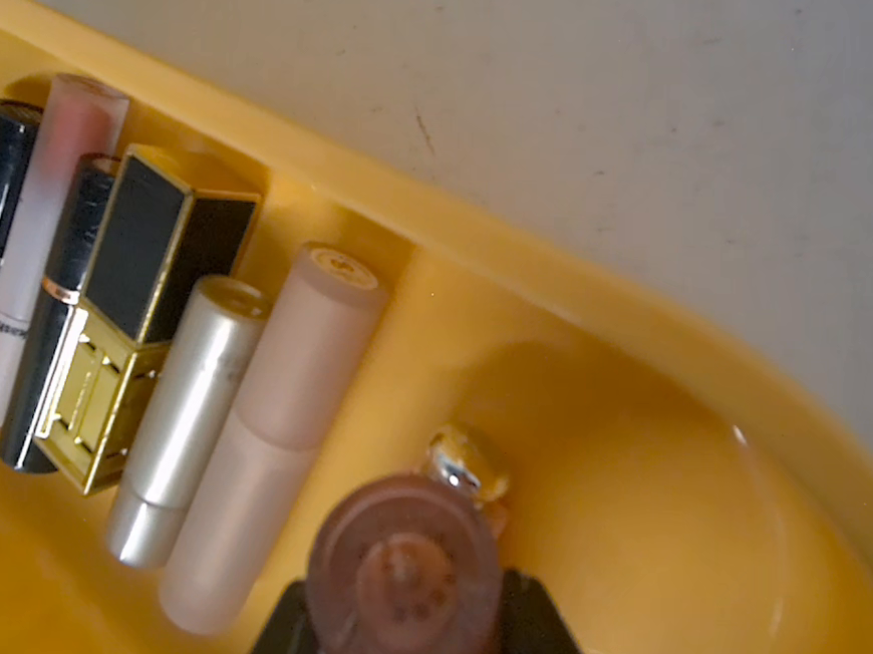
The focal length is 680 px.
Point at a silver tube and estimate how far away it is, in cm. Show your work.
Pixel: (223, 322)
Opposite edges: (125, 564), (238, 282)
Size in pixels = √((238 − 125)² + (564 − 282)²) = 304 px
Physical size ≈ 6.7 cm
Depth = focal length × physical size ÷ size in pixels = 680 × 6.7 ÷ 304 = 15.0 cm
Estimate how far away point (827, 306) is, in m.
0.111
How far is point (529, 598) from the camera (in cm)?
8.6
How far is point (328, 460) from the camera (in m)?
0.156
